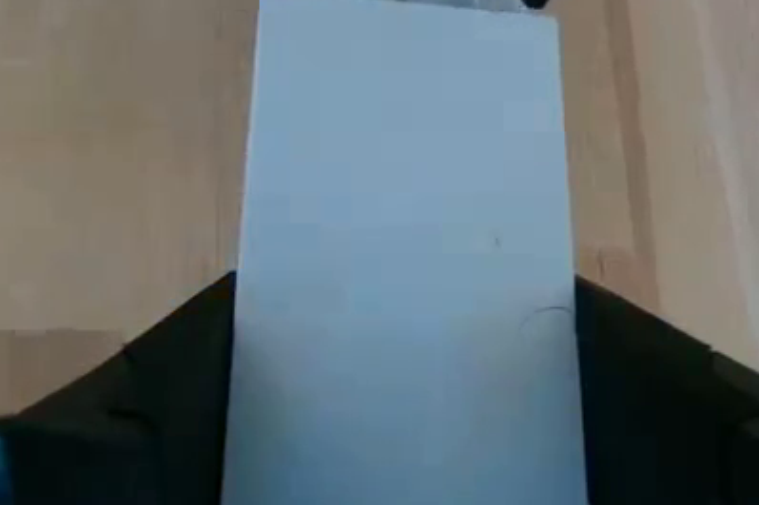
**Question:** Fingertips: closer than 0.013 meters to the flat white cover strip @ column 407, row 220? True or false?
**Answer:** False

